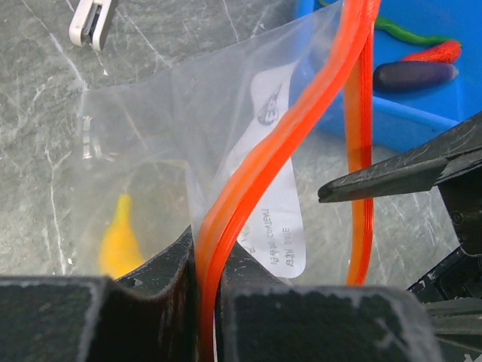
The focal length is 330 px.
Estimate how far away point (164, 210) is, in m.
0.402
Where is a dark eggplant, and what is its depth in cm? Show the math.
Pixel: (401, 77)
Opposite edges: (415, 61), (415, 90)
Size in the image = 90 - 61 = 29 px
Real size: about 4.6 cm
Depth = focal length * real size / size in the image = 330 * 4.6 / 29 = 52.3 cm
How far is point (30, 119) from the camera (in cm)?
39.4
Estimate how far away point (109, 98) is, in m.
0.426
